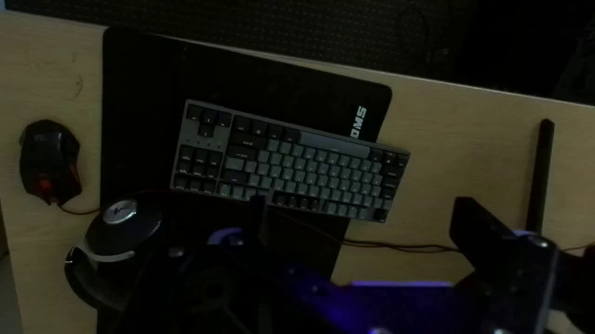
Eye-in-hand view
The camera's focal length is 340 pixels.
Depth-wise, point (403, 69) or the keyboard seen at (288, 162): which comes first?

The closer one is the keyboard seen at (288, 162).

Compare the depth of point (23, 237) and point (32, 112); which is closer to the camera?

That's point (32, 112).

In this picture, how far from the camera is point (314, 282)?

The depth is 8.9 cm.

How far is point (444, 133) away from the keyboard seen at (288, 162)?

I'd say 27.7 cm.

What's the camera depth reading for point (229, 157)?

Close to 49.4 cm.

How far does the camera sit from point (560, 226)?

71.1 cm from the camera.

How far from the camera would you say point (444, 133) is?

I'd say 58.1 cm.

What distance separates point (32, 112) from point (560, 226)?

Around 95.2 cm.

